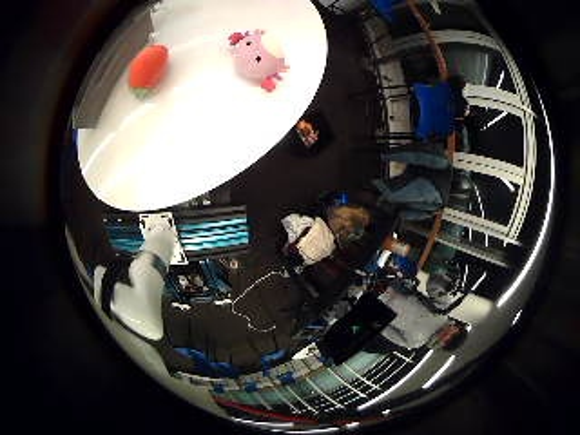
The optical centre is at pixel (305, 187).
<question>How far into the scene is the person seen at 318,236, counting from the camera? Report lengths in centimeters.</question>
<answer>About 110.4cm.</answer>
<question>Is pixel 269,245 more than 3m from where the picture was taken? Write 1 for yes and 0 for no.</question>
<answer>0</answer>
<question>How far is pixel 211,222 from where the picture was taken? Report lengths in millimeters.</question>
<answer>About 352mm.</answer>
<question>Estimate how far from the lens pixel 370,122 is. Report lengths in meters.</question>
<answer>About 1.707m.</answer>
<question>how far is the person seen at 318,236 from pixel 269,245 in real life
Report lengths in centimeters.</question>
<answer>About 50.5cm.</answer>
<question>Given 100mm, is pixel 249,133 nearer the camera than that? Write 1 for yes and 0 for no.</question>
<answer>0</answer>
